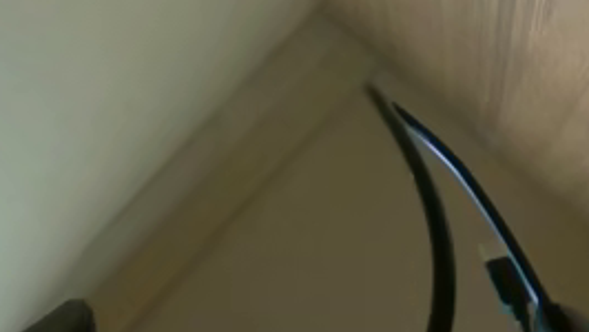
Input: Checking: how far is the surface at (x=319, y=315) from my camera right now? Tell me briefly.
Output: Roughly 85.7 centimeters from the viewpoint.
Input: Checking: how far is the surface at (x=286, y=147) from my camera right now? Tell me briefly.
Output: Roughly 89.5 centimeters from the viewpoint.
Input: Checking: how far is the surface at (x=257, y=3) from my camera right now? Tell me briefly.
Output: Roughly 79.5 centimeters from the viewpoint.
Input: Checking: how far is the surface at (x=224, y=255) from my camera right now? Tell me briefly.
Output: Roughly 88.4 centimeters from the viewpoint.
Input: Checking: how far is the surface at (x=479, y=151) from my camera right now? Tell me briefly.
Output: Roughly 86.7 centimeters from the viewpoint.
